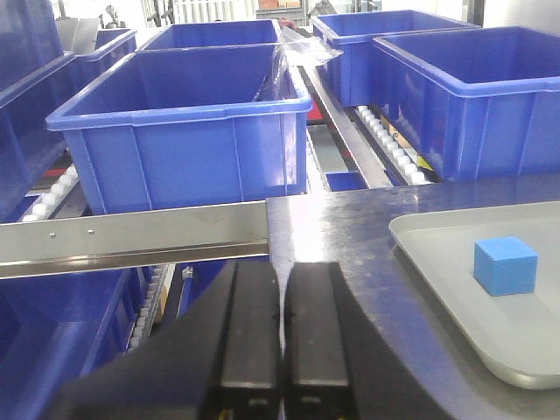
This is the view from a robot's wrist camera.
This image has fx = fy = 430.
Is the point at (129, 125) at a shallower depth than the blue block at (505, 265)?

no

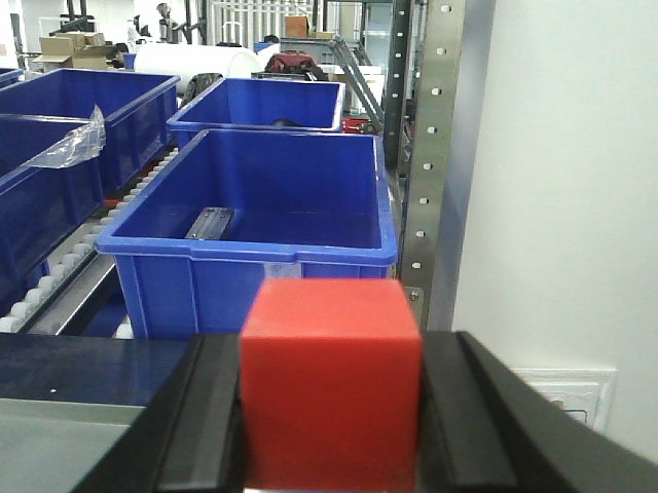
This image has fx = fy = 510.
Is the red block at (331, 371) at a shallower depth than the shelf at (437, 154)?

yes

